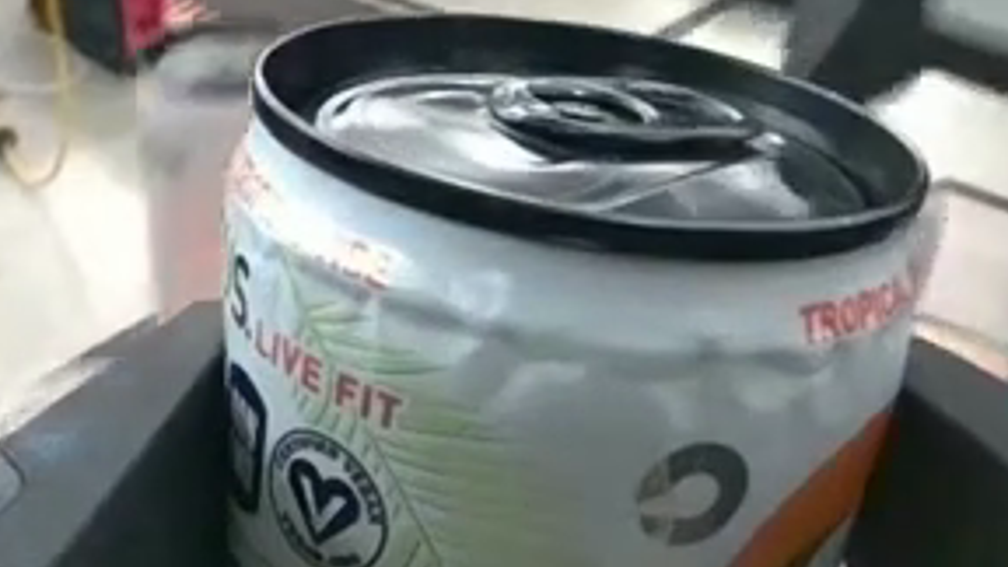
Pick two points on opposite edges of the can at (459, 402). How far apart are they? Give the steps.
True size ≈ 4.8 cm
Endpoints: (228, 389), (882, 427)
Size in the image = √((882 − 228)² + (427 − 389)²) = 655 px
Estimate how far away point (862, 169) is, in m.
0.09
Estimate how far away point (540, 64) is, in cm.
11.1
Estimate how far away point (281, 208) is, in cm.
7.9
